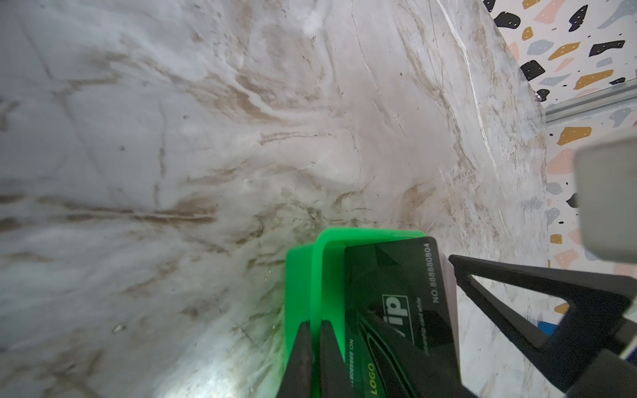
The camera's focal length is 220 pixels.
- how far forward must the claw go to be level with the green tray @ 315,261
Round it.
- approx. 1 cm
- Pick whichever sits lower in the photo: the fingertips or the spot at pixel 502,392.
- the spot at pixel 502,392
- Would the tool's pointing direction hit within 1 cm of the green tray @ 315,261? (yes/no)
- no
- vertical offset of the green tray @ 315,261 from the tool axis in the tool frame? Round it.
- up 3 cm
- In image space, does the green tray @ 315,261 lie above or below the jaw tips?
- above
